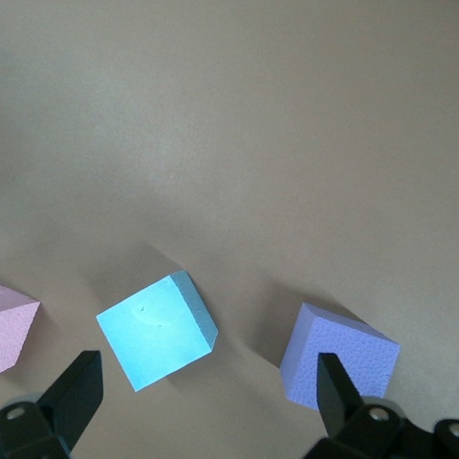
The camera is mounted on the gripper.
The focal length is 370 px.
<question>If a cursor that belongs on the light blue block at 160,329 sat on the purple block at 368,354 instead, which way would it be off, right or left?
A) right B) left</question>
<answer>A</answer>
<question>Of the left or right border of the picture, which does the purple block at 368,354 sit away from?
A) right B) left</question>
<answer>B</answer>
